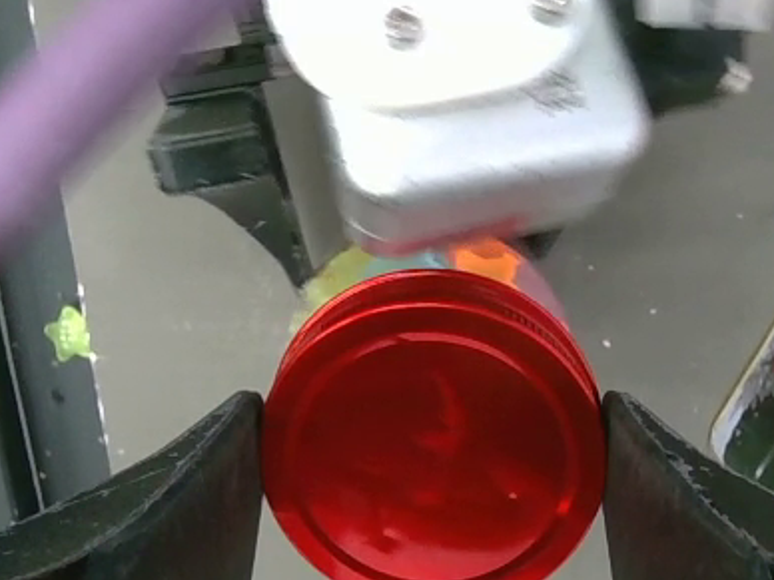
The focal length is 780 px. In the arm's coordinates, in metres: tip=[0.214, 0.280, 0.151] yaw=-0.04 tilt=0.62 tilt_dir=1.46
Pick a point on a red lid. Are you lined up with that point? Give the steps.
Red lid: at (437, 455)
Spot straight below the gripper: (437, 413)
Offset right in the picture ≈ -0.001 m
Offset up in the picture ≈ -0.006 m
Picture right, in the arm's axes = (cos(yaw), sin(yaw)) = (cos(-0.04), sin(-0.04)) = (0.999, -0.040)
Picture up, in the arm's axes = (-sin(yaw), cos(yaw)) = (0.040, 0.999)
Move = offset right · picture right + offset up · picture up = -0.001 · (0.999, -0.040) + (-0.006) · (0.040, 0.999) = (-0.001, -0.006) m
Target = tip + move = (0.214, 0.280) + (-0.001, -0.006) = (0.213, 0.274) m
Distance to move = √((-0.001)² + (-0.006)²) = 0.006 m
Lined up (within 0.02 m)? 0.006 < 0.02, so yes
